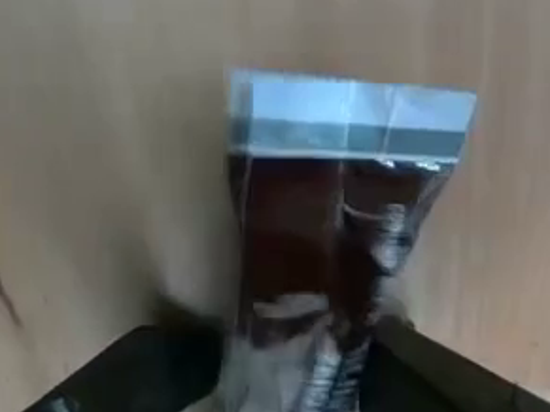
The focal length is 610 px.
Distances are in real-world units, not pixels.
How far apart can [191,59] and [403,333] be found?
52 mm

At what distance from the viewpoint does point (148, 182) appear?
3.29 inches

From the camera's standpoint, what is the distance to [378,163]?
7.6 cm

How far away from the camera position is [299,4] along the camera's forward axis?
77 mm

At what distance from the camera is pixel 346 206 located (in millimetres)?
78

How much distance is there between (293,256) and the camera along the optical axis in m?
0.079

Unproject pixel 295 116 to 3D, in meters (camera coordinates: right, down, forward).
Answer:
(0.002, -0.010, 0.072)

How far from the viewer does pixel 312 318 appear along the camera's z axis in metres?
0.084

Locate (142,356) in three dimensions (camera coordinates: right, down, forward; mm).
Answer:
(-18, 21, 82)

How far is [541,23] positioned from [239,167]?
43mm

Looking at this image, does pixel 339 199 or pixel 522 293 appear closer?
pixel 339 199

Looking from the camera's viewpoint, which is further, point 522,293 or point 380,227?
point 522,293

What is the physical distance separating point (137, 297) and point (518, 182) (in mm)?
59

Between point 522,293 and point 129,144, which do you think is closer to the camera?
point 129,144

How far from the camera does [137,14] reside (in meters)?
0.074

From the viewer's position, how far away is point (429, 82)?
84 mm

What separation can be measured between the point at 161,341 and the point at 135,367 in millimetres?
10

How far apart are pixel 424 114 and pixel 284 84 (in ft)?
0.058

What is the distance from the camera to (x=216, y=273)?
9.2 cm

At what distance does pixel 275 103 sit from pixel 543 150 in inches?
1.71

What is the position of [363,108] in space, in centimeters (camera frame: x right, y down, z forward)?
(1.0, -1.1, 7.4)
